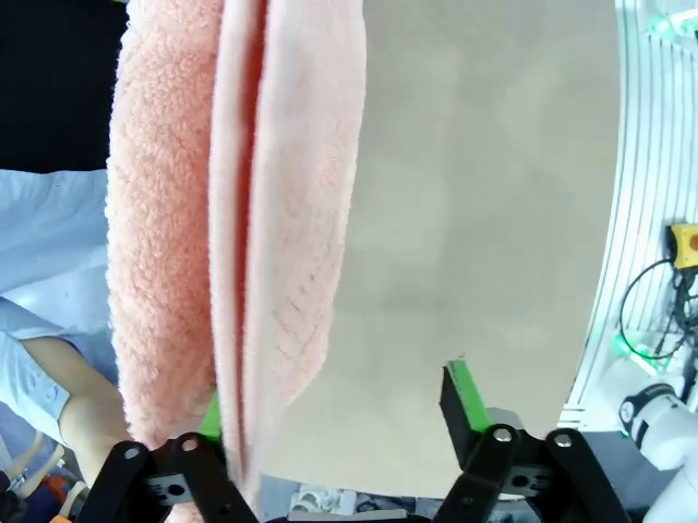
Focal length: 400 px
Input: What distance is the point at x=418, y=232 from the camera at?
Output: Its depth is about 20.0 inches.
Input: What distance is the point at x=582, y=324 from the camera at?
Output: Its depth is about 20.0 inches.
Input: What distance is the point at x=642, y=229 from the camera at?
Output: Its depth is about 23.2 inches.
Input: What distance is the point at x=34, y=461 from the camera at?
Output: Its depth is about 80.2 inches.
